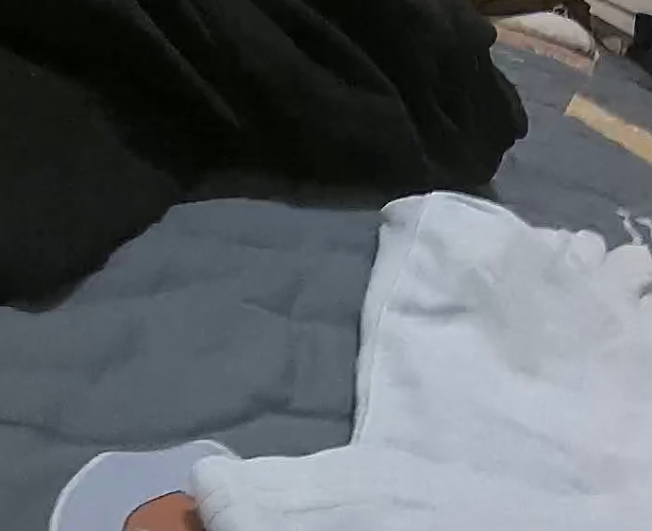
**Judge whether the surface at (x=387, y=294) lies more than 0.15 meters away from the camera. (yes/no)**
yes

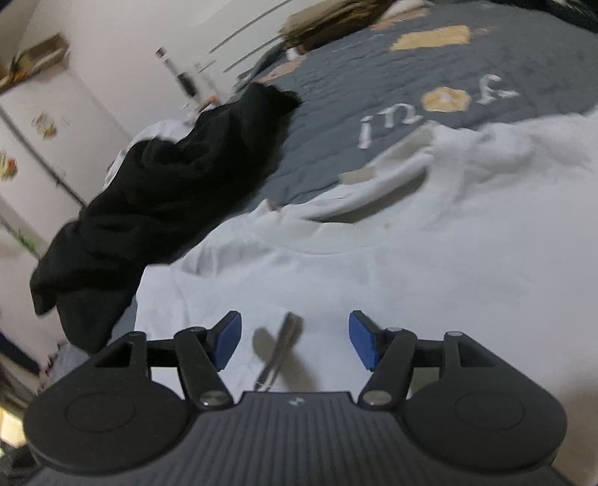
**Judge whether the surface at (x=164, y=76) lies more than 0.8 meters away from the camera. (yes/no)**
yes

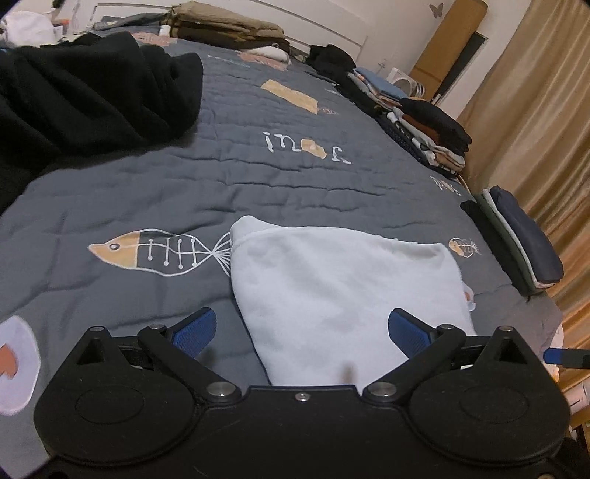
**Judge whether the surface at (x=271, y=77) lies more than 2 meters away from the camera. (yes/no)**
no

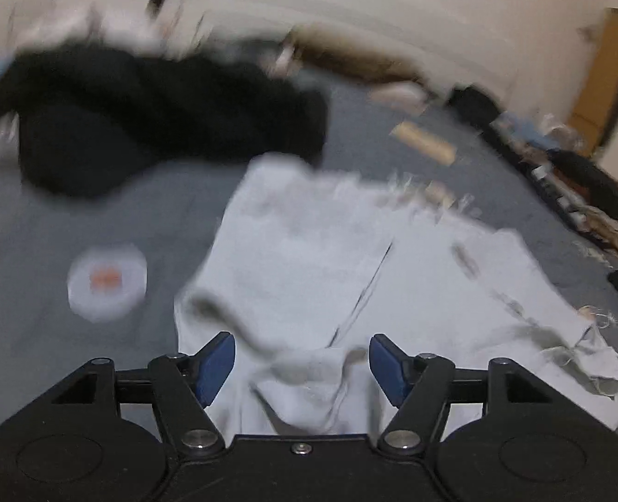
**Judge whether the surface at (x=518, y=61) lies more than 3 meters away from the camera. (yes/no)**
no

